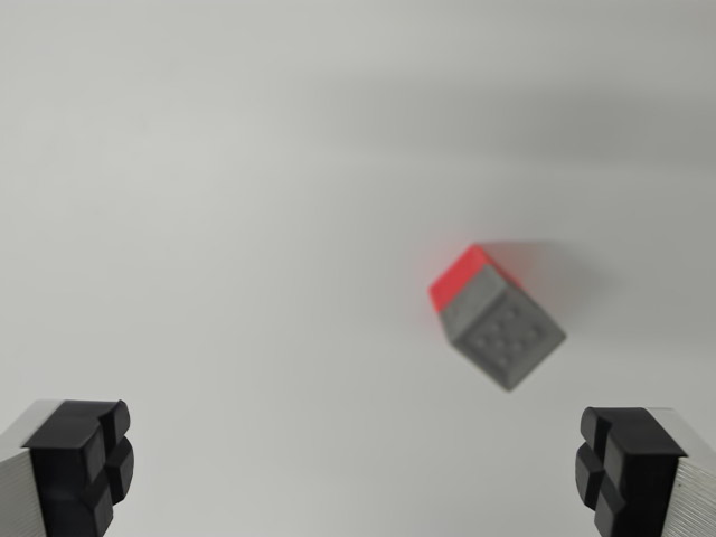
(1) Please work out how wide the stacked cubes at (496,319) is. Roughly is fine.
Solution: The estimated width of the stacked cubes at (496,319) is 6 centimetres.
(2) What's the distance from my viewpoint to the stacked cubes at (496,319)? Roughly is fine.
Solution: The stacked cubes at (496,319) is at a depth of 36 centimetres.
